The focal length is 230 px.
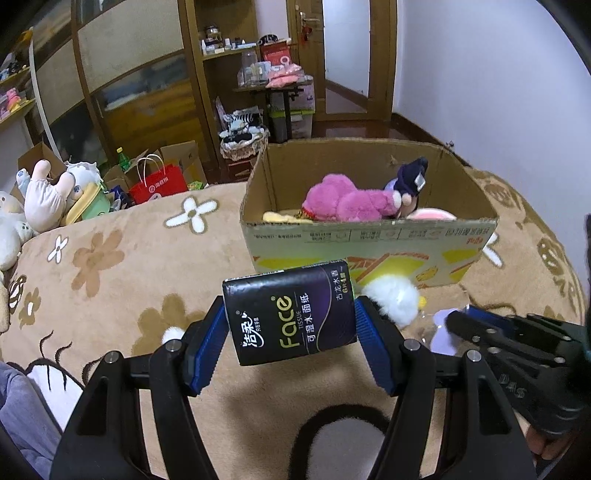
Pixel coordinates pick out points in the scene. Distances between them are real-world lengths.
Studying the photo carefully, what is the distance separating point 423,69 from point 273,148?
1.83 m

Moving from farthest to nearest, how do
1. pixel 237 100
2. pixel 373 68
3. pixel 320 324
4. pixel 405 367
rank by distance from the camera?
1. pixel 373 68
2. pixel 237 100
3. pixel 320 324
4. pixel 405 367

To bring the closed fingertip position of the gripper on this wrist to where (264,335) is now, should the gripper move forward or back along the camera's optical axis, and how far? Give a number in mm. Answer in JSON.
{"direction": "back", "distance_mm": 30}

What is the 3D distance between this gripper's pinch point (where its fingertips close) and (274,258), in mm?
65

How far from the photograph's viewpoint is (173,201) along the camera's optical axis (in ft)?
1.25

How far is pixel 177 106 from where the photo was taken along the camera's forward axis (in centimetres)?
99.3

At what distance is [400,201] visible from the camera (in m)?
0.22

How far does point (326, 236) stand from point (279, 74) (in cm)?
102.3

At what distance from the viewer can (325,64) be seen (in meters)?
1.42

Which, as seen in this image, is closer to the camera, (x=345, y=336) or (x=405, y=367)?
(x=405, y=367)

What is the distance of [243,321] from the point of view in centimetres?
10.0

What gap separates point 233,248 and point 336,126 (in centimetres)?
176.6

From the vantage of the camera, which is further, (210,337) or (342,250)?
(342,250)

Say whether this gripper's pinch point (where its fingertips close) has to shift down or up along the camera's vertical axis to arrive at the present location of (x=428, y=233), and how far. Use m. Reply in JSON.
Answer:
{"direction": "up", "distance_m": 0.041}

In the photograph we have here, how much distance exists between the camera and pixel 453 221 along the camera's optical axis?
15.0cm

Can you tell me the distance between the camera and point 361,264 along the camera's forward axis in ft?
0.64

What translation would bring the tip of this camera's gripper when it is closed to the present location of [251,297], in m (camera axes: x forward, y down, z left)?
(-0.028, -0.009, 0.019)

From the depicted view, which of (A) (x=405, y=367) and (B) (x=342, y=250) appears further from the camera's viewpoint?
(B) (x=342, y=250)

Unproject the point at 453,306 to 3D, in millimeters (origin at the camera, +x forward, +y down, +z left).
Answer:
(208, 75, -186)

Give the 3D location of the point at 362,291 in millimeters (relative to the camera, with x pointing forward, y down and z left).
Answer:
(209, 48, -68)

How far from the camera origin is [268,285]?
0.10 m

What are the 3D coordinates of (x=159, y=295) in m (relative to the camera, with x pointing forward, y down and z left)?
(0.250, 0.070, 0.170)

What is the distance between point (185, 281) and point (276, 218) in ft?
0.47

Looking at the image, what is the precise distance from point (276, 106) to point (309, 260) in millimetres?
1410

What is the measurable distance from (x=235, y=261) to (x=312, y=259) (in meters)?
0.12

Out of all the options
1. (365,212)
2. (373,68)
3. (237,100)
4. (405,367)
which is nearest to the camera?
(405,367)

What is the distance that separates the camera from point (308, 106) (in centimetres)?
128.2
